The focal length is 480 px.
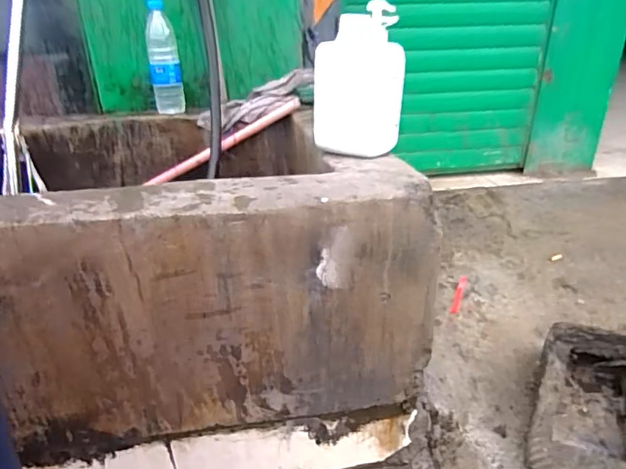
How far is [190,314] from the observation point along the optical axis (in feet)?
2.083

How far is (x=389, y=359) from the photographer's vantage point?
0.715m

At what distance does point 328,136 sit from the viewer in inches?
31.54

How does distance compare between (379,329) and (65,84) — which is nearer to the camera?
(379,329)

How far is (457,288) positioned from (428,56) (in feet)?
2.276

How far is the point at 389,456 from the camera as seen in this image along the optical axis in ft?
2.746

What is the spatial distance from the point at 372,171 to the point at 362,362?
281mm

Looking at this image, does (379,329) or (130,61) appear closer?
(379,329)

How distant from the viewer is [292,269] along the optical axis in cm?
63.3

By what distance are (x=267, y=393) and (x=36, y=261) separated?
14.16 inches

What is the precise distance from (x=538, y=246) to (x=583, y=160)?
1.498ft

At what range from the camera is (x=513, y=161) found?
154.1cm

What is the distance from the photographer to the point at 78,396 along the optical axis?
0.657 metres

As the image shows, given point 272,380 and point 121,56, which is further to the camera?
point 121,56

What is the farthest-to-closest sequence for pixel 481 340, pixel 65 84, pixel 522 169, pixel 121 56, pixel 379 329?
1. pixel 522 169
2. pixel 65 84
3. pixel 121 56
4. pixel 481 340
5. pixel 379 329

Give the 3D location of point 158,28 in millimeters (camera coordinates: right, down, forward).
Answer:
(-338, -438, 1117)

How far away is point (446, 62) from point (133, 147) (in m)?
0.885

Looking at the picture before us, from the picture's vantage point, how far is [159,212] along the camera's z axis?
585 mm

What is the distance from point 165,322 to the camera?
63.4 centimetres

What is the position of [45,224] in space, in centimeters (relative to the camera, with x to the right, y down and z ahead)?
(-31.0, -0.8, 56.3)

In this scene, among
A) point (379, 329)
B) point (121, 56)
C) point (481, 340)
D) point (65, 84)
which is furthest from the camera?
point (65, 84)

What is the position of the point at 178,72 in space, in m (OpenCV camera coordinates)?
(-0.297, -0.348, 1.116)

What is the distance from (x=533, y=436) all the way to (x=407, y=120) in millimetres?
976
